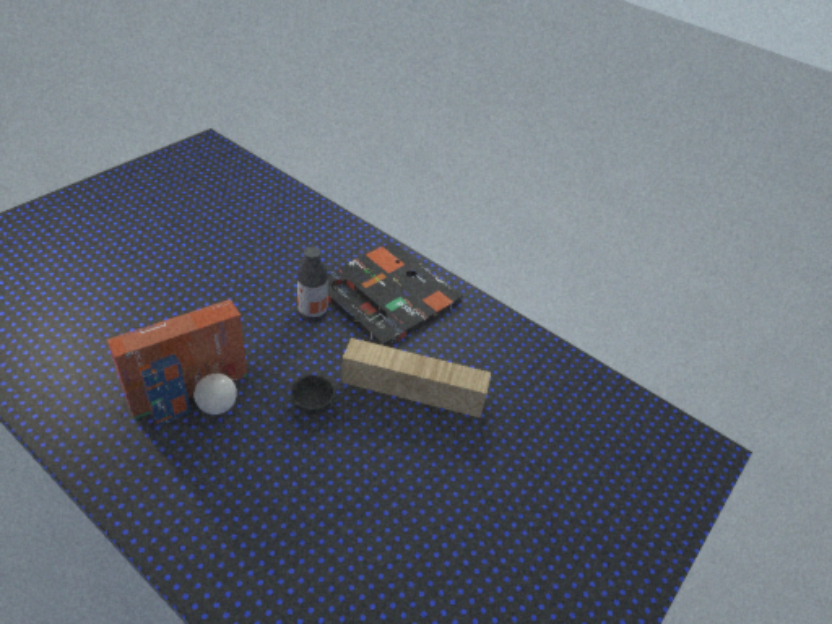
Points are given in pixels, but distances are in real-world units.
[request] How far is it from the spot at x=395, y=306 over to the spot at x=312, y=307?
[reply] 6.5 inches.
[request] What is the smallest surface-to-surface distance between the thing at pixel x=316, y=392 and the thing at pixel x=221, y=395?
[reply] 3.5 inches.
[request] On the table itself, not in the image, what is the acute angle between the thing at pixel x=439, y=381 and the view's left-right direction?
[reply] 14°.
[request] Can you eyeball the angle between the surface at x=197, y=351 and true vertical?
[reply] 0°.
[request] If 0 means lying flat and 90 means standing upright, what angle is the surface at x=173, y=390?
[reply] 90°.
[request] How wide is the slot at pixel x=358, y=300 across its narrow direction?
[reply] 1.7 inches.
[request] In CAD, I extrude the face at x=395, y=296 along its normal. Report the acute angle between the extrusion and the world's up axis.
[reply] 0°.
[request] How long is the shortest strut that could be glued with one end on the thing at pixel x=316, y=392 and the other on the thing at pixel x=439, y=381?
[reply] 1.1 inches.
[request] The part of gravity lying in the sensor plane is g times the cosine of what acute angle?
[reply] 44°.
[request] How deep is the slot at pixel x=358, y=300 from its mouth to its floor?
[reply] 0.6 inches.
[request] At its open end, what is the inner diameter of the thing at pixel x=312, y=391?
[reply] 2.6 inches.
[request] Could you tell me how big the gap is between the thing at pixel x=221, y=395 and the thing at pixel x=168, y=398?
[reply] 0.4 inches.
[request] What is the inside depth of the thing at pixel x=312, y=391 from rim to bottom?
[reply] 0.9 inches.
